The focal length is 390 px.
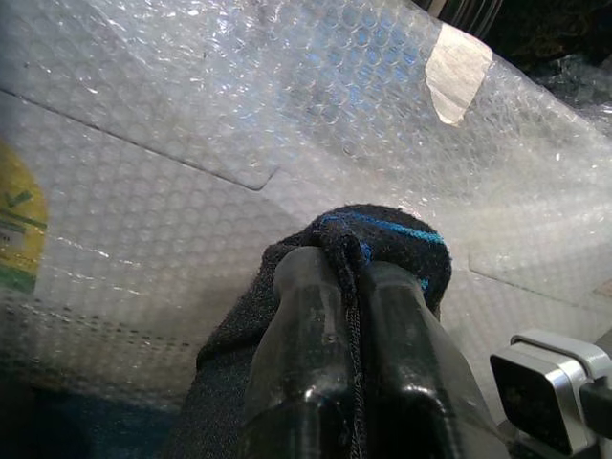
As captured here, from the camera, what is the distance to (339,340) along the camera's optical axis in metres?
0.06

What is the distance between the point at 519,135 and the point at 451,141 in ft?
0.15

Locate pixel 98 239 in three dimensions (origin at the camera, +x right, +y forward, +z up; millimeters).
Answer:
(-104, 190, -7)

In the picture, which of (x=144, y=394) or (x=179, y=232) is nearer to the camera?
(x=179, y=232)

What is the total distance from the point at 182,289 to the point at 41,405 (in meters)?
0.13

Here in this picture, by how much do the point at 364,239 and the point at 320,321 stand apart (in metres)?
0.04

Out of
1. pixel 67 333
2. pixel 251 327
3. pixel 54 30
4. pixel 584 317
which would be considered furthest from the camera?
pixel 584 317

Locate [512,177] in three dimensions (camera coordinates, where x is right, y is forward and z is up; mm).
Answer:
(120, 231, 28)

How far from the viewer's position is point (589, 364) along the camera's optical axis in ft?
0.53

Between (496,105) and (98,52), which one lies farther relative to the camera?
(496,105)

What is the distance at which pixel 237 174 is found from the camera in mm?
188

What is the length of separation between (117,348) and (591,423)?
23.8cm

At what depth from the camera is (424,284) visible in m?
0.11

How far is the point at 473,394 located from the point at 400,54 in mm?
167

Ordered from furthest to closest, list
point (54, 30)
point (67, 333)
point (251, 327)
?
point (67, 333), point (54, 30), point (251, 327)

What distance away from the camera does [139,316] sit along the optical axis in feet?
0.70

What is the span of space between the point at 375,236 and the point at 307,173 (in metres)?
0.10

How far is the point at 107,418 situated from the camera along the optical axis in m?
0.25

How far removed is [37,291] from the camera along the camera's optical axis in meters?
0.20

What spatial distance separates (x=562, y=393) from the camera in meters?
0.16

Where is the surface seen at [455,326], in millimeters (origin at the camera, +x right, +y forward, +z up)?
(99, 264, -69)

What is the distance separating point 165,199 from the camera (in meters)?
0.18

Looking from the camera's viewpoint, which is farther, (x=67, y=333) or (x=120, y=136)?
(x=67, y=333)
